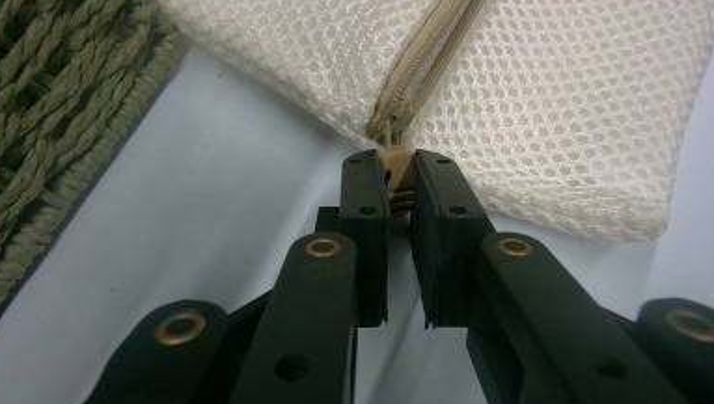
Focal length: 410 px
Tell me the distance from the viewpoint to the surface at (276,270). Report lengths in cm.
11 centimeters.

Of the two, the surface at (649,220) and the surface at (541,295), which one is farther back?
The surface at (649,220).

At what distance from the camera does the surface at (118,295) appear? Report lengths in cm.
11 centimeters.

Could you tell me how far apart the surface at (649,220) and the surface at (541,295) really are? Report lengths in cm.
6 centimeters.

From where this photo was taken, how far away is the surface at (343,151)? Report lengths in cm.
12 centimeters.

